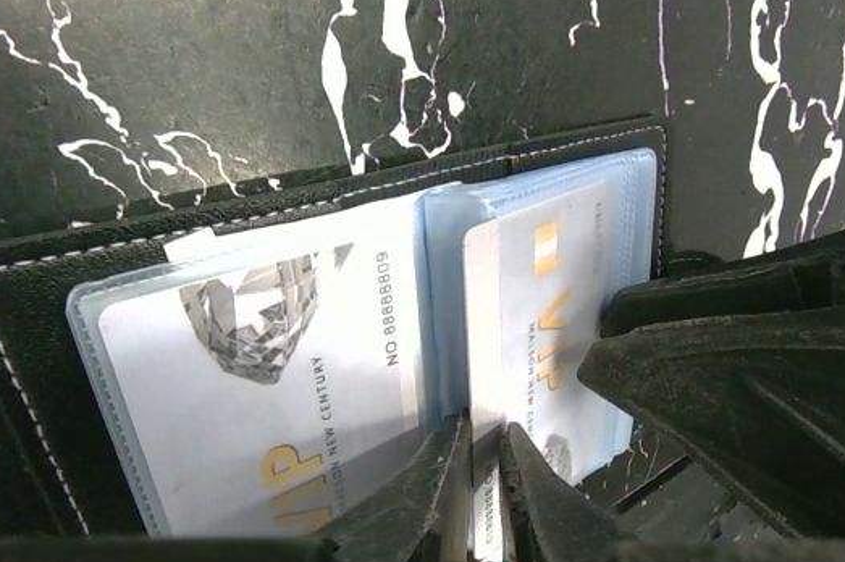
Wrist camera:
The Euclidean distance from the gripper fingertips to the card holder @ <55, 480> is 8 centimetres.
